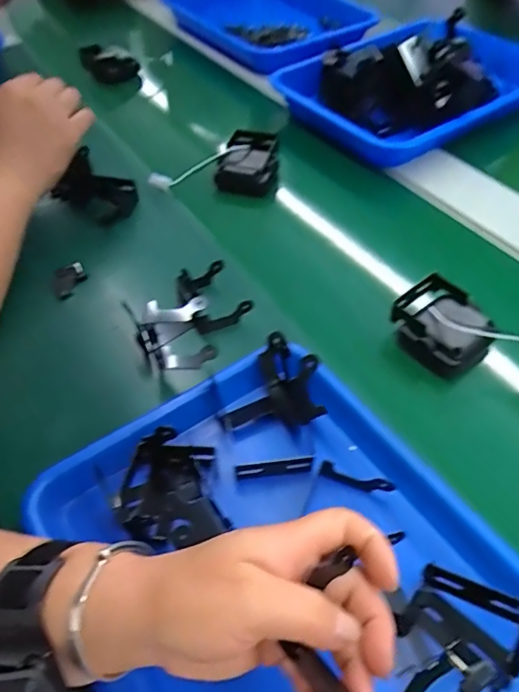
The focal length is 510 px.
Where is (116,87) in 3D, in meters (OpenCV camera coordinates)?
(-0.244, -0.442, 0.879)

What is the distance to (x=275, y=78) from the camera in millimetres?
731

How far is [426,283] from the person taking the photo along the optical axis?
495mm

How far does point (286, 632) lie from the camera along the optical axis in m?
0.217

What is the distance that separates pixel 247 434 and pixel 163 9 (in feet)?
3.142

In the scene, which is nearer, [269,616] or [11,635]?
[269,616]

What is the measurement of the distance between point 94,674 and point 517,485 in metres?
0.379

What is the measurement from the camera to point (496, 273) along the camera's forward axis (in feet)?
2.994

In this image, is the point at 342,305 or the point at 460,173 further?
the point at 342,305

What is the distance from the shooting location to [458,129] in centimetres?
65.5

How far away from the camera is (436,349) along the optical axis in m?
0.450

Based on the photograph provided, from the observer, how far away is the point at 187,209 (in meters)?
0.663

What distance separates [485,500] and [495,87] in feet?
1.960

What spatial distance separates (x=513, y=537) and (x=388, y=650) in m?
0.281

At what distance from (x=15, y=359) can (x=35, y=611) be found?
0.346m

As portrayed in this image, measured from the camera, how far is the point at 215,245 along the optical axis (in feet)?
2.263

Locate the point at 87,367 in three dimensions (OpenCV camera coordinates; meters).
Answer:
(-0.196, 0.024, 0.586)

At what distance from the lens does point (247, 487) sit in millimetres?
385

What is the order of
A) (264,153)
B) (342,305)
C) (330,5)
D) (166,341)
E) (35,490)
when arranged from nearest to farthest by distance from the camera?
(35,490), (166,341), (264,153), (342,305), (330,5)

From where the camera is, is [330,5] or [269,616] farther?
[330,5]

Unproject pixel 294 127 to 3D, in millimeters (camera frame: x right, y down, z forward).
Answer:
(51, -321, 754)

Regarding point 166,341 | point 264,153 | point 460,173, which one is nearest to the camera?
point 166,341

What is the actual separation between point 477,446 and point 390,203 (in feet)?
1.716
